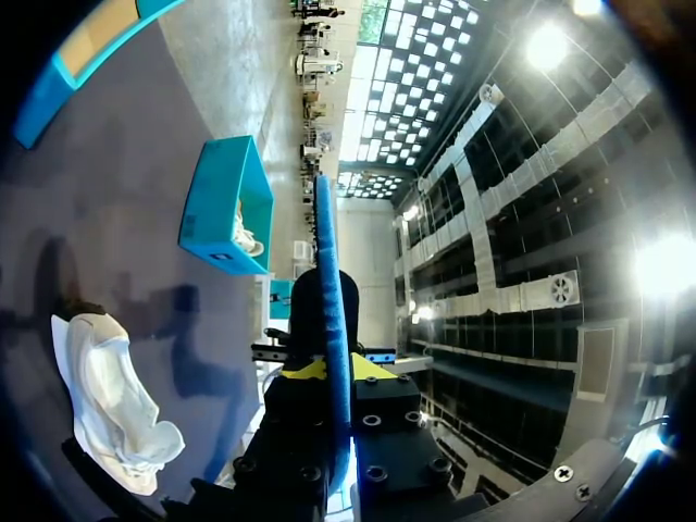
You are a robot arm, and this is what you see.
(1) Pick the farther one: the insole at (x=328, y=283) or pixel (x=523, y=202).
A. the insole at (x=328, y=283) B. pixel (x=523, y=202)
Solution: B
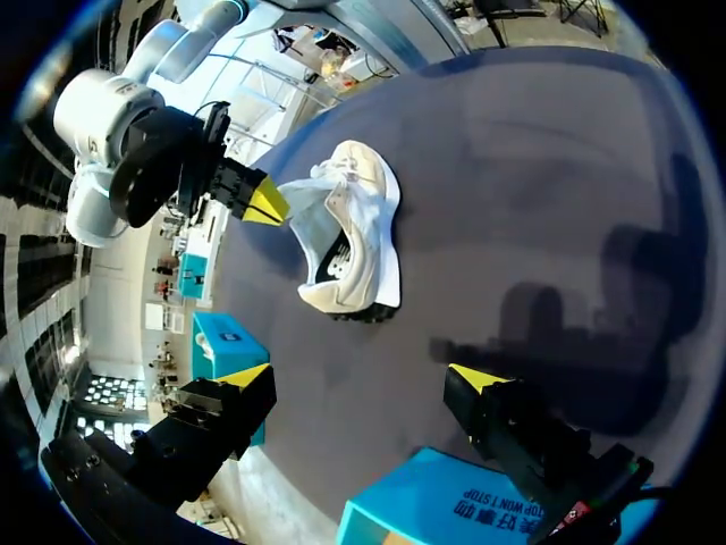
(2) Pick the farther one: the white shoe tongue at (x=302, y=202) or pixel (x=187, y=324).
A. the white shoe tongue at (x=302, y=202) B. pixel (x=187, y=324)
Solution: B
